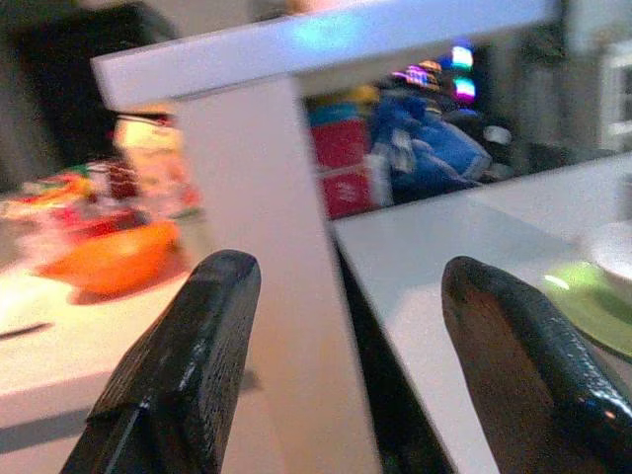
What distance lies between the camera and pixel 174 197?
0.655m

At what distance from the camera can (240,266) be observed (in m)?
0.090

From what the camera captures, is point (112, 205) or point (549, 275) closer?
point (549, 275)

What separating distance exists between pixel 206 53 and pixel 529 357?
28.1 cm

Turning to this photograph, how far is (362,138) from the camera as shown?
90.2cm

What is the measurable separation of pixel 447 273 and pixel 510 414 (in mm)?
37

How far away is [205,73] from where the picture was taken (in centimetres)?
28.2

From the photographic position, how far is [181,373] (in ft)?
0.197

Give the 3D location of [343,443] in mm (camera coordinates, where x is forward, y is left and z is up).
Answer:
(410, -23, -212)

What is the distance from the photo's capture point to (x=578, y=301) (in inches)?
16.03

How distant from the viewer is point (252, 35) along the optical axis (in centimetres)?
27.9

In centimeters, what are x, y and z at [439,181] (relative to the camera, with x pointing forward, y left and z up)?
(99.4, -29.5, 13.5)

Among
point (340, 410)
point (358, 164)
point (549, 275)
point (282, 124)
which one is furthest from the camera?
point (358, 164)

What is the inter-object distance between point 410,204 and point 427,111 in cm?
28.0

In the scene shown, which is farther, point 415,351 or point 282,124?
point 415,351

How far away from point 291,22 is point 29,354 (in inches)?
16.01

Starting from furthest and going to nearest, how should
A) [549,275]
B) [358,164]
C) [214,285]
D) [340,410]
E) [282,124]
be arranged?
1. [358,164]
2. [549,275]
3. [340,410]
4. [282,124]
5. [214,285]

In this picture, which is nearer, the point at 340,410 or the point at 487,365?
the point at 487,365

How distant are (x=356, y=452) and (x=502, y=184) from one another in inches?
28.47

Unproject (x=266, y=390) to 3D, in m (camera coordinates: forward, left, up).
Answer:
(0.379, 0.051, -0.145)

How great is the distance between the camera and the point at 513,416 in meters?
0.070

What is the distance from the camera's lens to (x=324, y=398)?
387 mm

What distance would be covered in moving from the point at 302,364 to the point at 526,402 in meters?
0.323
